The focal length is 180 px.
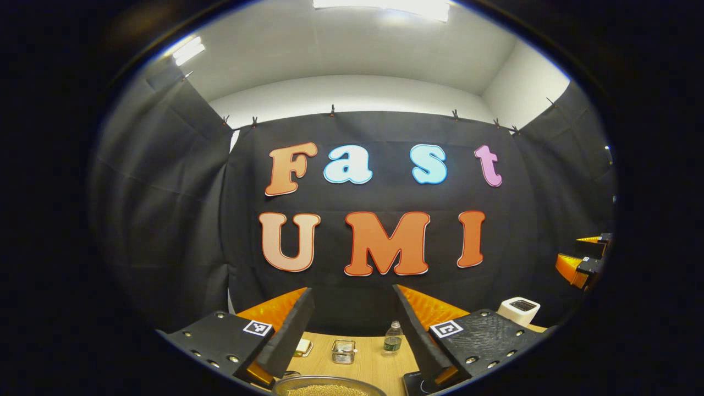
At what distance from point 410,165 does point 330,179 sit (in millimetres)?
338

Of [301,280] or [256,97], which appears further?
[256,97]

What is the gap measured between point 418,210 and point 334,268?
16.26 inches

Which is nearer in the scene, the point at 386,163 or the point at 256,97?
the point at 386,163

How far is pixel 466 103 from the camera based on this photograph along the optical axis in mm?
1307

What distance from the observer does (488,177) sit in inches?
25.30

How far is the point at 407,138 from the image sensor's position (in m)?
0.72

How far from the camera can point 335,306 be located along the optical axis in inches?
23.96

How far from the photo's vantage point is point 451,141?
713 millimetres

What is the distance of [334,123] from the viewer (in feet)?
2.46

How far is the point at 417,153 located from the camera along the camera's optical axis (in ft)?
2.28

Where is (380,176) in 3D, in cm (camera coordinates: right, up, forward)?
(11.9, 11.3, 69.6)

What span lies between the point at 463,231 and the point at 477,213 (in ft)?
0.36

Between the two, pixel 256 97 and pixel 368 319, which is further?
pixel 256 97

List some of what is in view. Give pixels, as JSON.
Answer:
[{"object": "black induction cooktop", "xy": [418, 383]}, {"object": "water bottle", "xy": [391, 336]}, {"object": "pot", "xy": [328, 386]}, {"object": "white appliance", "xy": [519, 311]}, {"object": "wooden table", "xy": [373, 366]}, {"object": "small glass box", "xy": [343, 351]}]

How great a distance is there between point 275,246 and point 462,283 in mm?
800

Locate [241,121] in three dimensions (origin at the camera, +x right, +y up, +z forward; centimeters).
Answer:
(-98.8, 81.2, 120.0)

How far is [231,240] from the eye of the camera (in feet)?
2.27
